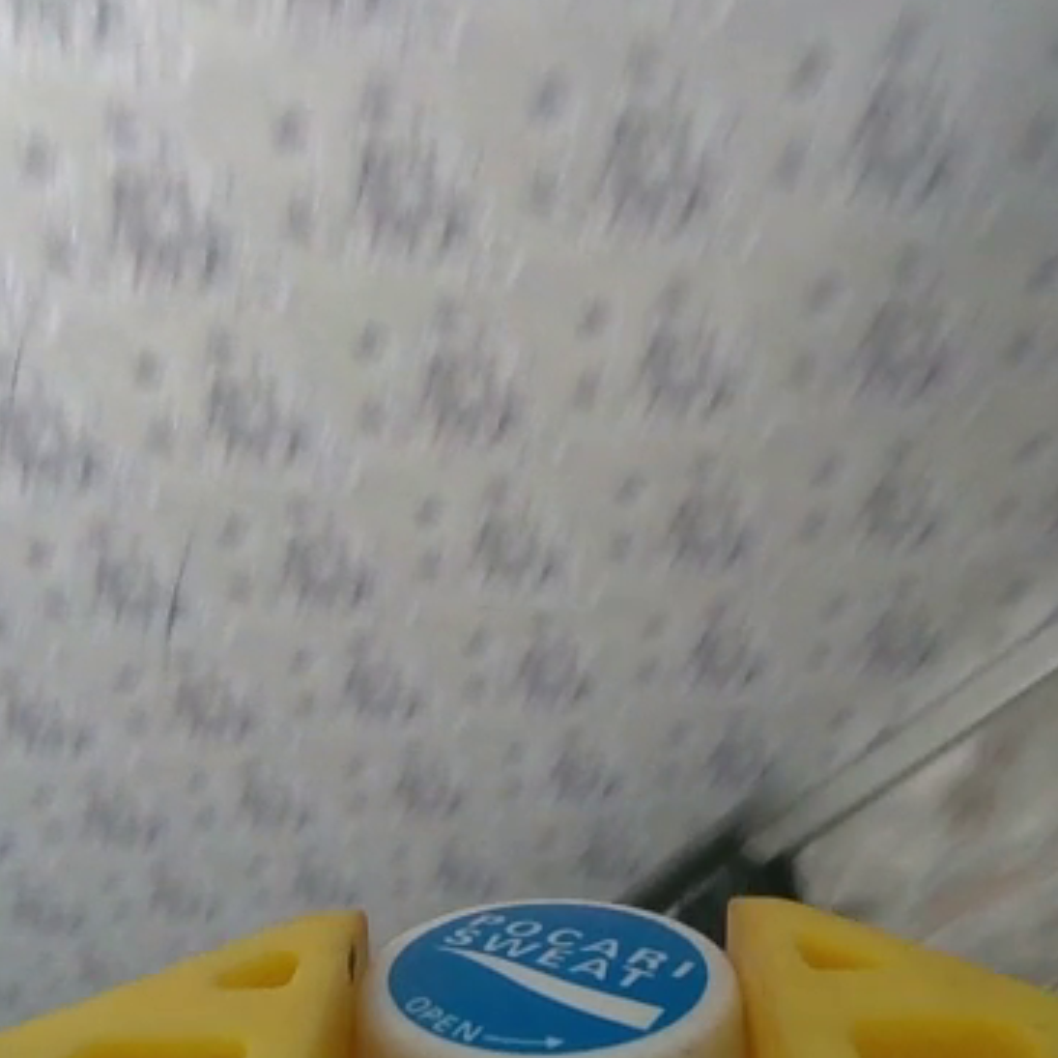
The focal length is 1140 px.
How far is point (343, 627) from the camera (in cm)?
53.8
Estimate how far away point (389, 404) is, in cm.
45.5
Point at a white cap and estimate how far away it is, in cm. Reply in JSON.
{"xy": [546, 1042], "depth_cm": 7.5}
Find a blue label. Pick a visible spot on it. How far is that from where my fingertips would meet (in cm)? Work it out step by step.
Where the fingertips would meet: at (547, 963), depth ≈ 9.3 cm
Blue label: at (534, 975), depth ≈ 8.3 cm
Forward = object depth − fingertip depth = 8.3 − 9.3 = -1.0 cm
Right of the fingertips ≈ -0.1 cm
Down from the fingertips ≈ -0.3 cm
Total distance = √(forward² + right² + down²) = √((-1.0)² + (-0.1)² + (-0.3)²) = 1.0 cm
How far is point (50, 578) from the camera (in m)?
0.510
